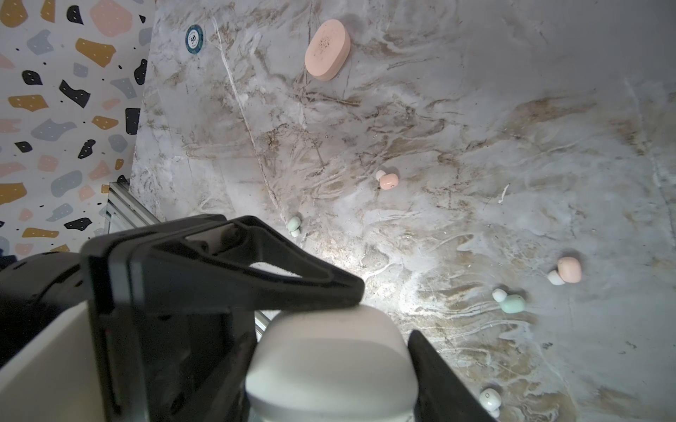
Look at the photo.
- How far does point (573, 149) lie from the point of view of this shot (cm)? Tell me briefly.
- 21.0 cm.
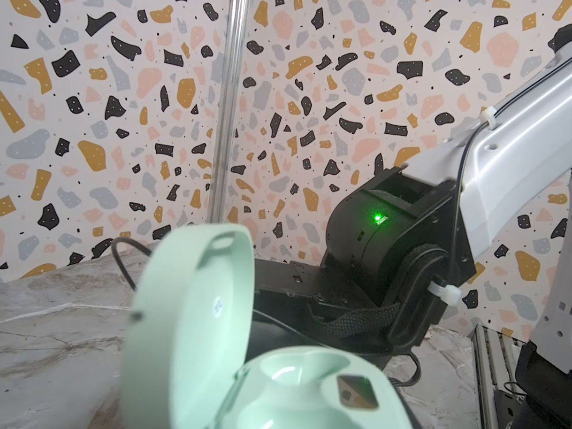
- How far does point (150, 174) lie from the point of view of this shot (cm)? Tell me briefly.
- 74.3 cm.
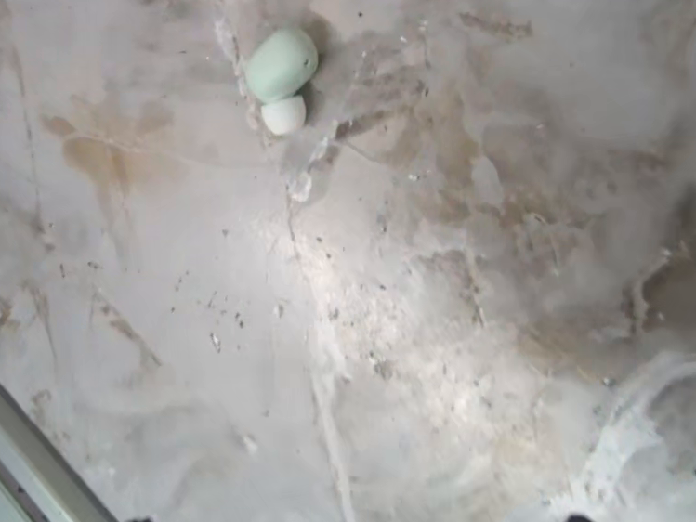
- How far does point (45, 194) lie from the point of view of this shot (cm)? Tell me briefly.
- 22.5 cm.
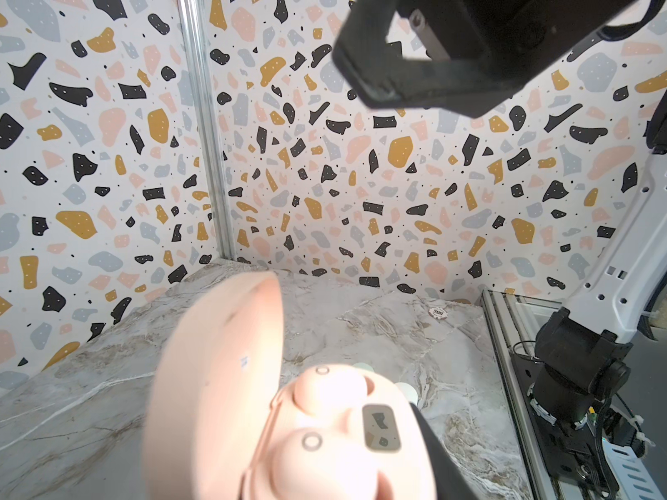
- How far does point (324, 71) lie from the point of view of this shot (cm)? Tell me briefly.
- 63.9 cm.
